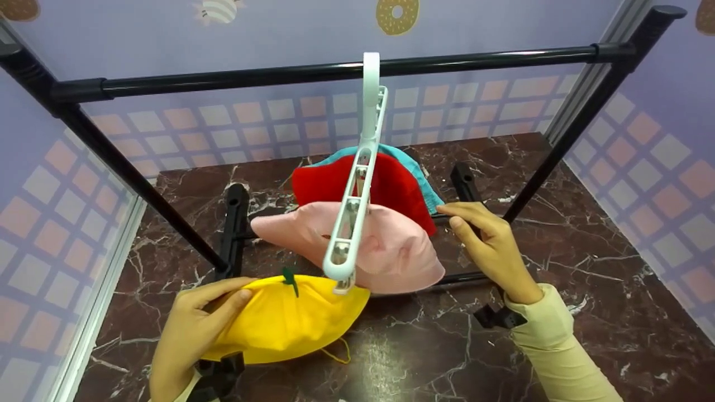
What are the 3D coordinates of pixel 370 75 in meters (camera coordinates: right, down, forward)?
(0.010, -0.125, 0.280)

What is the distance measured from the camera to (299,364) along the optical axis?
1.663 ft

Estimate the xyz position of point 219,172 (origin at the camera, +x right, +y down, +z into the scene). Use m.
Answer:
(-0.379, -0.091, 0.789)

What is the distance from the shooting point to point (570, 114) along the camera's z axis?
807 millimetres

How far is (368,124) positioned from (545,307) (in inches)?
11.93

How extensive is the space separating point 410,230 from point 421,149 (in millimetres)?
520

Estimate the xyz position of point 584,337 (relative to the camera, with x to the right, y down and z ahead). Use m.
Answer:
(0.411, 0.240, 0.536)

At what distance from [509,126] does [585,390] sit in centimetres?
70.8

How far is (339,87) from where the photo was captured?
0.701m

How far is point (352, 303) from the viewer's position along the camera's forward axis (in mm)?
462

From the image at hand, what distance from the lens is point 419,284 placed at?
491mm

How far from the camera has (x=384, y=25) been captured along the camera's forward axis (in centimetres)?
60.2

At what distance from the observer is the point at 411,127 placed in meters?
0.811

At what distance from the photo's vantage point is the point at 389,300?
1.895ft

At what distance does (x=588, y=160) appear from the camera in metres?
0.799

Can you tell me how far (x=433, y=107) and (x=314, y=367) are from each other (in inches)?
26.01

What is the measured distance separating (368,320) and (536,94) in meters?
0.728
